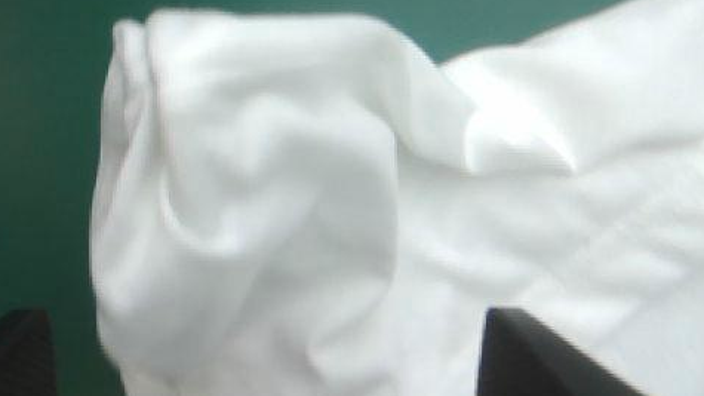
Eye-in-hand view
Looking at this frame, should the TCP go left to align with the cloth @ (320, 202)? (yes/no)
No

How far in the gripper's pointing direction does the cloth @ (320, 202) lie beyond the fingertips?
10.6 centimeters.

